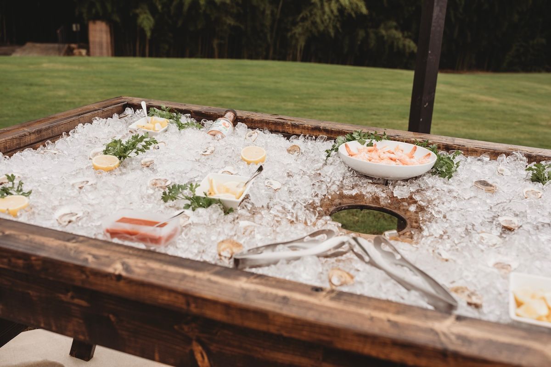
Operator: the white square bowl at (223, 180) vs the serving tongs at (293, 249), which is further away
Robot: the white square bowl
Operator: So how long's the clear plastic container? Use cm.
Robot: 14.5 centimetres
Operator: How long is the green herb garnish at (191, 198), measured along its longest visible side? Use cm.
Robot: 15.2 centimetres
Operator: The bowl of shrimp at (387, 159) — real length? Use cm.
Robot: 24.1 centimetres
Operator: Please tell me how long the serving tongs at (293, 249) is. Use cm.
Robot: 21.4 centimetres
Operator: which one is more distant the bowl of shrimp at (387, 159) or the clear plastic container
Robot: the bowl of shrimp
